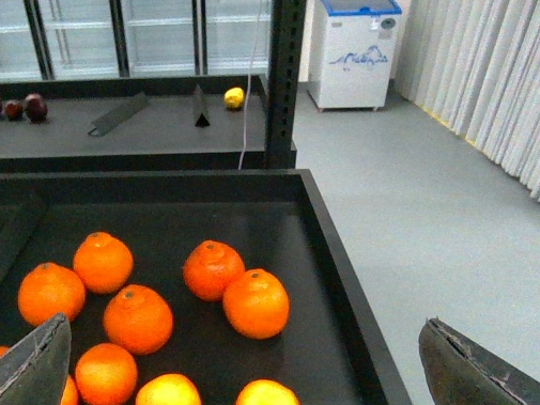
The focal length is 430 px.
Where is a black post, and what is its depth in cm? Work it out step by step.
Position in the image: (283, 71)
Opposite edges: (269, 70), (298, 72)
Apparent size = √((298 − 269)² + (72 − 70)²) = 29 px
Actual size ≈ 5.8 cm
Depth = focal length × actual size ÷ apparent size = 430 × 5.8 ÷ 29 = 86.0 cm
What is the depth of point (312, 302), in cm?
69.5
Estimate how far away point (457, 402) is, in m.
0.086
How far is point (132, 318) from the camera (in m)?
0.577
